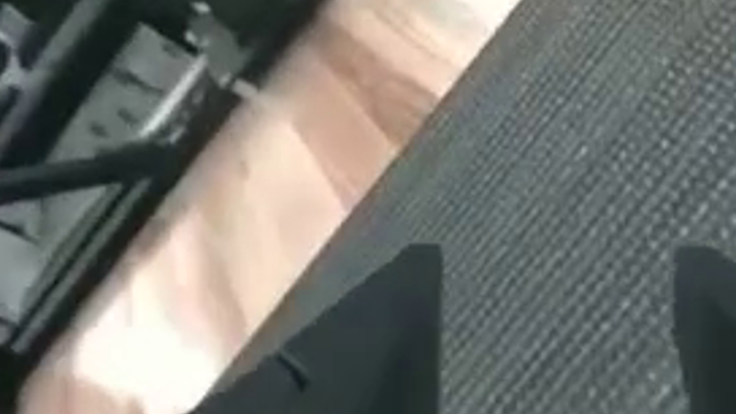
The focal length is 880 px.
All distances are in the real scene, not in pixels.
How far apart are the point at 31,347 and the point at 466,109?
489 mm

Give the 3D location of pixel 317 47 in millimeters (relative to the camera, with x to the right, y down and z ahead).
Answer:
(-35, -119, 657)

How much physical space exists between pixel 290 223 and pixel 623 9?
0.805ft

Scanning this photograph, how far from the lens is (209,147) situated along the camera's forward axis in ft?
2.381

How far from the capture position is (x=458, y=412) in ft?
1.121

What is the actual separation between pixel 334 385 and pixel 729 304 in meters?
0.041

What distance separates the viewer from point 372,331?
8.2cm

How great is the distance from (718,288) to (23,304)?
31.40 inches

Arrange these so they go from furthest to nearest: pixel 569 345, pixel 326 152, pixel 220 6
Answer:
1. pixel 220 6
2. pixel 326 152
3. pixel 569 345

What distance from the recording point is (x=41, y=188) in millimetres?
725

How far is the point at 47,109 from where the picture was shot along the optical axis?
1.138m

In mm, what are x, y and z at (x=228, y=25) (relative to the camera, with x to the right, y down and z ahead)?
(-109, -145, 711)

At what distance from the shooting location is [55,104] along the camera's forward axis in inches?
45.00

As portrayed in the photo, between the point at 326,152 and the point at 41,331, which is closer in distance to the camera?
the point at 326,152

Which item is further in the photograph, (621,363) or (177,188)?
(177,188)

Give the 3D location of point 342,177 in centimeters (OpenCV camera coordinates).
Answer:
(-1.3, -1.8, 52.0)

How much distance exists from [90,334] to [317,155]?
27.2cm

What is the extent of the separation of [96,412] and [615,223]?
429mm

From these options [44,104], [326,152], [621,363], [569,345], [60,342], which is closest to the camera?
[621,363]

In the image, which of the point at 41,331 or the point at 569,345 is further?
the point at 41,331

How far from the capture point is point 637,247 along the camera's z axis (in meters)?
0.308

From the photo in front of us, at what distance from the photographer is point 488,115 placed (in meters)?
0.428

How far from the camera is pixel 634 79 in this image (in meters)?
0.353
